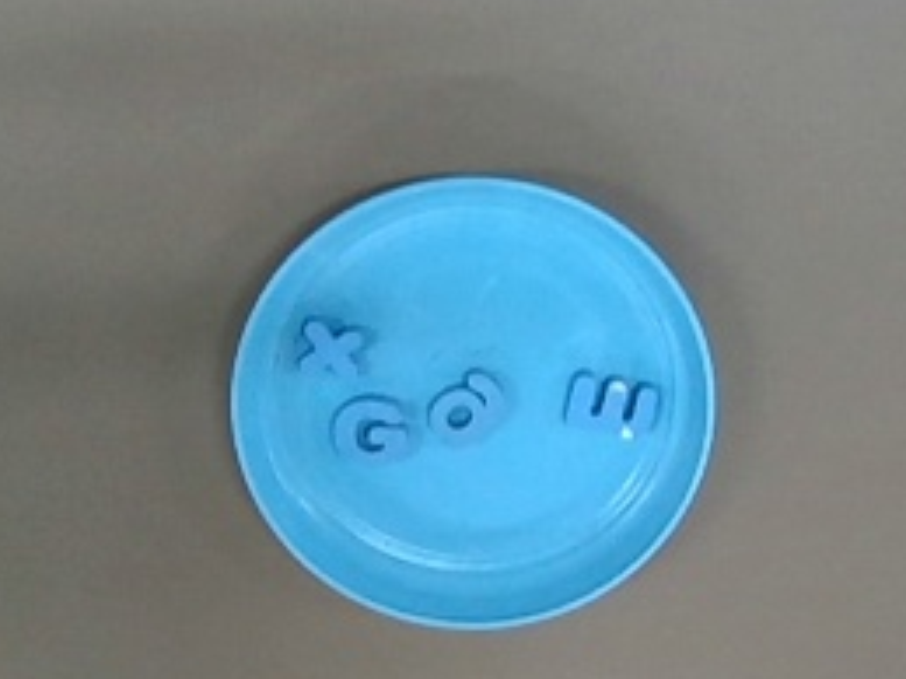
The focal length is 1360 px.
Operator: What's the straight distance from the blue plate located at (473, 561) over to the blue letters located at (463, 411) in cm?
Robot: They're about 6.9 cm apart.
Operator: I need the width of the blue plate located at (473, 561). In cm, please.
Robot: About 19.7 cm across.
